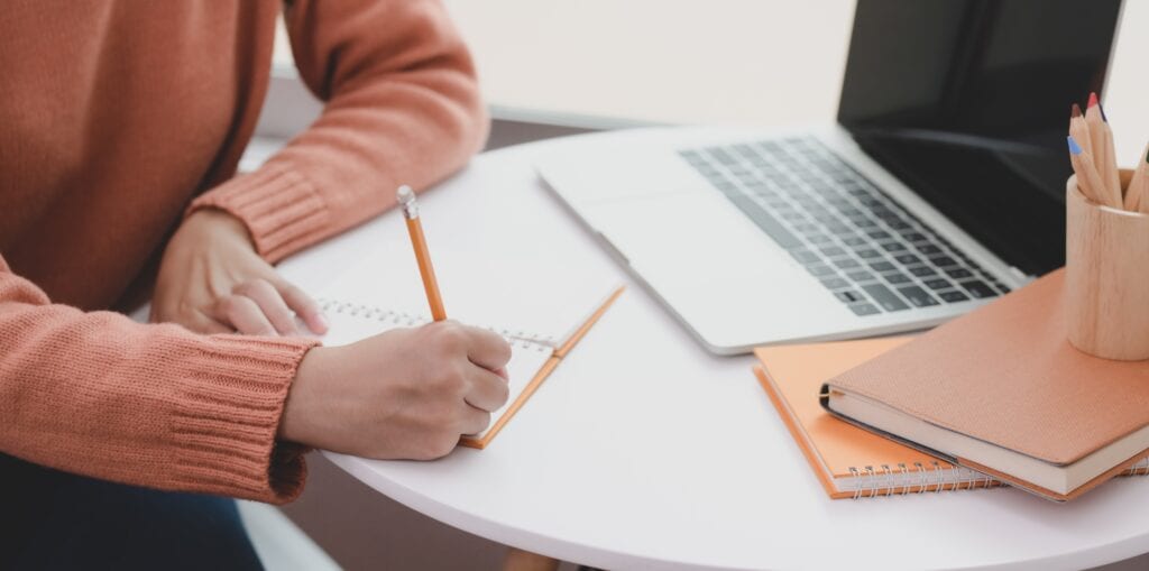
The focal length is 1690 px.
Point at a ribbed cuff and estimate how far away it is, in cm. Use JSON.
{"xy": [238, 418], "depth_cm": 92.6}
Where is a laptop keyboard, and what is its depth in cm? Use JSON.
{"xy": [843, 227], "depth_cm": 113.6}
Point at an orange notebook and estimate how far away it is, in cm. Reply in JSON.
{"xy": [846, 440], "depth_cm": 90.5}
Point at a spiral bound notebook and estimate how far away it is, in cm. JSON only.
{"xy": [522, 342], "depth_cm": 99.3}
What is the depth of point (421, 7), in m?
1.258
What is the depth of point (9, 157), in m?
1.099
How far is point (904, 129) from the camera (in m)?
1.234
